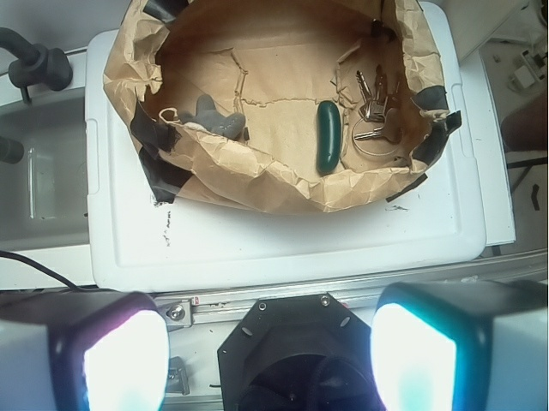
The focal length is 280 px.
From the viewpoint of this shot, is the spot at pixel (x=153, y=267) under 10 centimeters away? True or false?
false
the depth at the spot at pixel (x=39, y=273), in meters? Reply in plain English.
The spot at pixel (x=39, y=273) is at a depth of 0.300 meters.
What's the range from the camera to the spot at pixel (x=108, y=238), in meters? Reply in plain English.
The depth of the spot at pixel (x=108, y=238) is 0.285 meters.
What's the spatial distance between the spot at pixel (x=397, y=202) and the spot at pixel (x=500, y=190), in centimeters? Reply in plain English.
The estimated distance from the spot at pixel (x=500, y=190) to the spot at pixel (x=397, y=202) is 12.5 centimeters.
